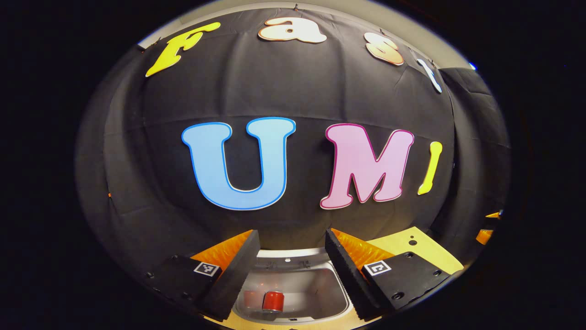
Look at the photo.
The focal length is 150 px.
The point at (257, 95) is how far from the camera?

approximately 331 mm

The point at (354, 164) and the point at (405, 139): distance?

approximately 237 mm

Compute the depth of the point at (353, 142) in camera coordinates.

approximately 392 mm

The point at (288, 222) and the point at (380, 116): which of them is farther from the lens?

the point at (288, 222)

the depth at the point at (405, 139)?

approximately 393 mm

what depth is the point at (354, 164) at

approximately 417 mm

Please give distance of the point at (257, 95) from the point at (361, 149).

approximately 342 mm

